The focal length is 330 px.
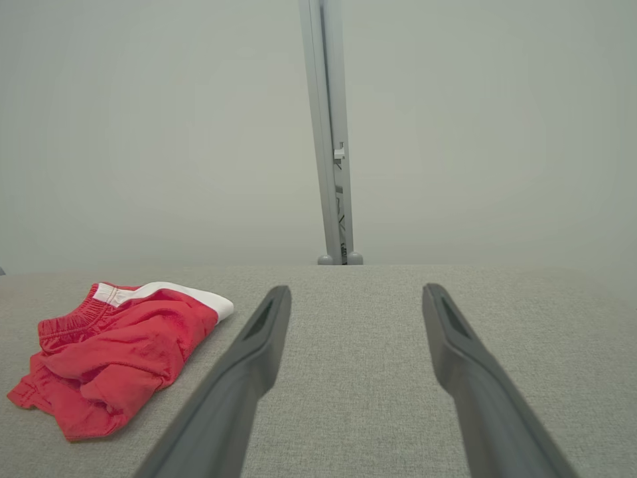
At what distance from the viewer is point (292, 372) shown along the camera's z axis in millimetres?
296

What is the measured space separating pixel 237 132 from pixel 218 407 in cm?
72.8

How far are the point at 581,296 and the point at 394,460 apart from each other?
330mm

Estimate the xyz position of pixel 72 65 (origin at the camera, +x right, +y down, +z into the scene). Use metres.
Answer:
(-0.500, -0.353, 0.726)

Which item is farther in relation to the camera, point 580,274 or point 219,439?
point 580,274

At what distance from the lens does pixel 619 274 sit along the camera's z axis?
2.307ft

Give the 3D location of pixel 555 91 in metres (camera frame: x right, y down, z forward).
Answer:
(0.452, -0.283, 0.596)

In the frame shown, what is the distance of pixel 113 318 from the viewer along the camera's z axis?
34.6 centimetres

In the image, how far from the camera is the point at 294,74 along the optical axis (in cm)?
66.9

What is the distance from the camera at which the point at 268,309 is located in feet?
0.315

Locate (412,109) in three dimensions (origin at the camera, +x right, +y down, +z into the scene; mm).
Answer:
(188, -259, 660)

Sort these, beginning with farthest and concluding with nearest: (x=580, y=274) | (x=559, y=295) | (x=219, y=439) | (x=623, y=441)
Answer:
(x=580, y=274) > (x=559, y=295) > (x=623, y=441) > (x=219, y=439)

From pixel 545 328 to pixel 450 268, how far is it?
0.533 feet

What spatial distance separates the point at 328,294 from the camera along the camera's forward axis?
417mm

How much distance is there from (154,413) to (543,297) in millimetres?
434

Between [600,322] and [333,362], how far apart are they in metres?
0.301

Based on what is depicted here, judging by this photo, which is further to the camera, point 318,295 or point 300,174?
point 300,174

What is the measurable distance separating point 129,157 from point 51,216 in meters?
0.294

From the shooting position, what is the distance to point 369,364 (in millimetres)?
295

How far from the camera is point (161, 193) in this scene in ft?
2.670

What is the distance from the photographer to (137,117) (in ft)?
2.464

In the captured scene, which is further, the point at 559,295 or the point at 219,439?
the point at 559,295

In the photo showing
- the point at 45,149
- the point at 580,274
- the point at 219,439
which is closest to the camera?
the point at 219,439
